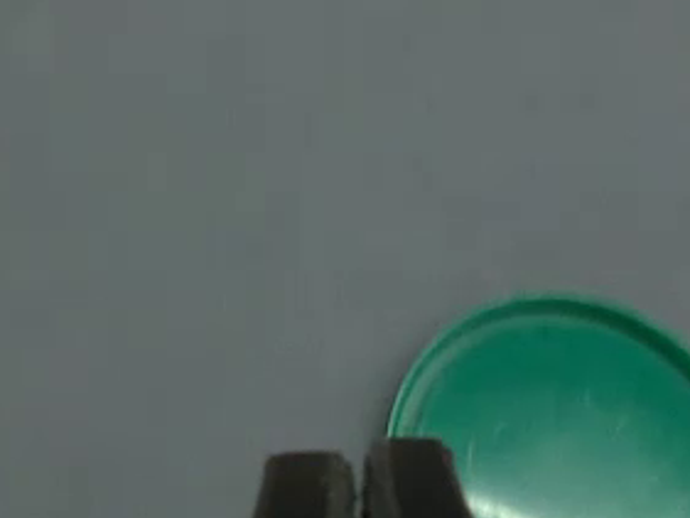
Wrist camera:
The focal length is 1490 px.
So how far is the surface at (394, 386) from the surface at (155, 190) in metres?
0.074 m.
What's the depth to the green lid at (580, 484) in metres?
0.338 m.
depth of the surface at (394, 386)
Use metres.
0.346 m.
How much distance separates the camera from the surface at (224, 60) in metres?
0.376 m.
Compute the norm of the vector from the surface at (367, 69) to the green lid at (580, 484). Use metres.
0.116 m.
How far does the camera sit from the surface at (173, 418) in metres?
0.336 m.
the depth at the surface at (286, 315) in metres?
0.349 m.
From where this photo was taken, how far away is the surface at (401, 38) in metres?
0.385 m.
